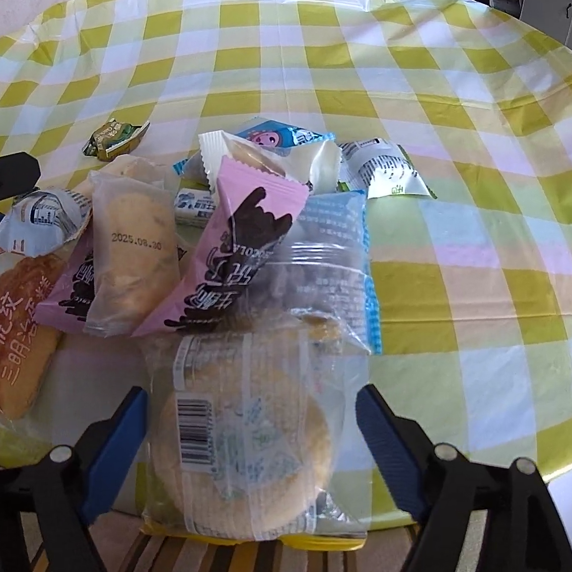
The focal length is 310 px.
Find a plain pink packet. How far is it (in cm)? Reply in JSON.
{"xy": [259, 204], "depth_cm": 9.9}
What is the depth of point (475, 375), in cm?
13.7
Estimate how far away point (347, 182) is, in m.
0.184
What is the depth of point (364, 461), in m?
0.126
